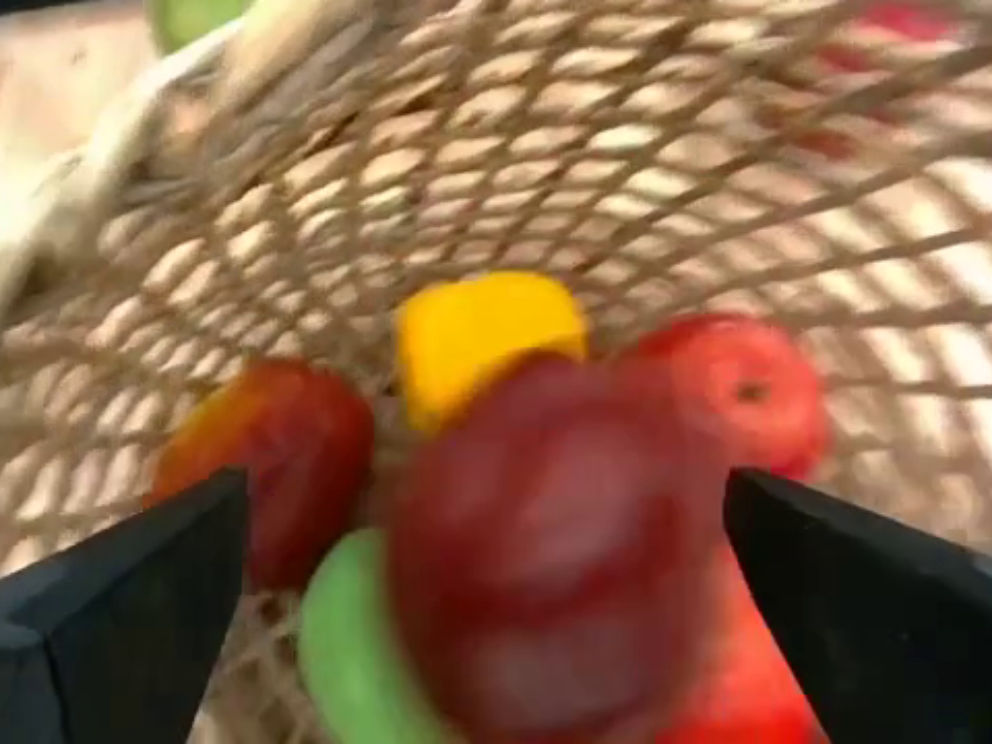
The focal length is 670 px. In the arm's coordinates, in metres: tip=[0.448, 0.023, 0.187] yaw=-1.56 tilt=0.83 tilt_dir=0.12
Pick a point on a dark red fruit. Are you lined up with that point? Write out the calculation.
Dark red fruit: at (554, 548)
Spot straight below the gripper: (506, 552)
Error right in the picture ≈ 0.011 m
Error up in the picture ≈ 0.001 m
Picture right, in the arm's axes = (cos(yaw), sin(yaw)) = (cos(-1.56), sin(-1.56)) = (0.011, -1.000)
Picture up, in the arm's axes = (-sin(yaw), cos(yaw)) = (1.000, 0.011)
Move = error right × picture right + error up × picture up = 0.011 × (0.011, -1.000) + 0.001 × (1.000, 0.011) = (0.001, -0.011) m
New position = tip + move = (0.448, 0.023) + (0.001, -0.011) = (0.449, 0.012) m
Distance to move = √(0.001² + (-0.011)²) = 0.011 m
Lined up (within 0.02 m)? 0.011 < 0.02, so yes
